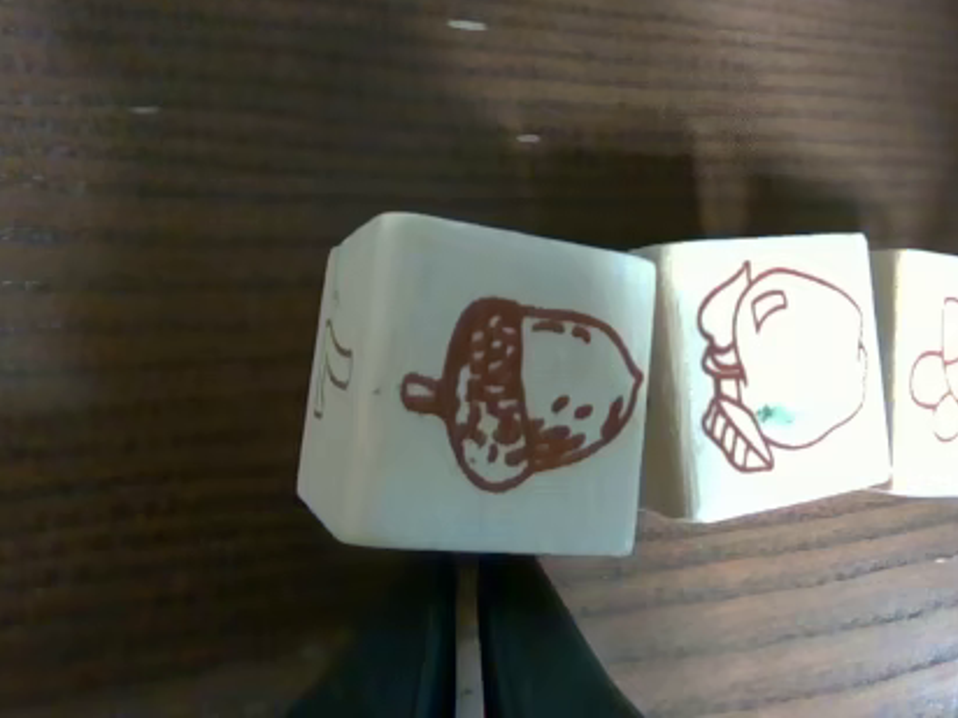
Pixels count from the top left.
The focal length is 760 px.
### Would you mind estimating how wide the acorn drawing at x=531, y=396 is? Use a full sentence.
The acorn drawing at x=531, y=396 is roughly 1.9 cm across.

